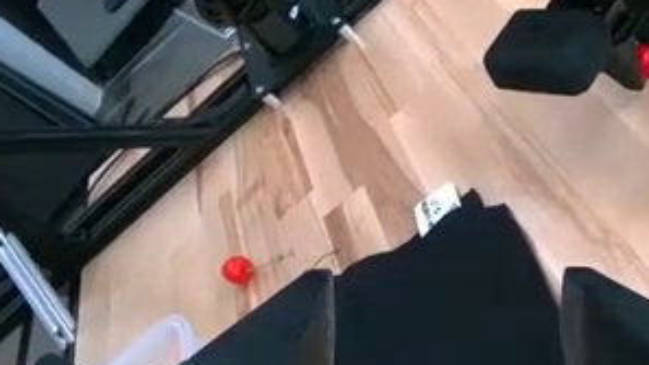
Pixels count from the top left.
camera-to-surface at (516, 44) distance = 37.1 centimetres.
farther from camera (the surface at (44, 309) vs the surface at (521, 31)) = The surface at (44, 309).
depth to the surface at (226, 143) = 79.7 centimetres.
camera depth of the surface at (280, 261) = 60.5 centimetres.
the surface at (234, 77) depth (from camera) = 83.5 centimetres.
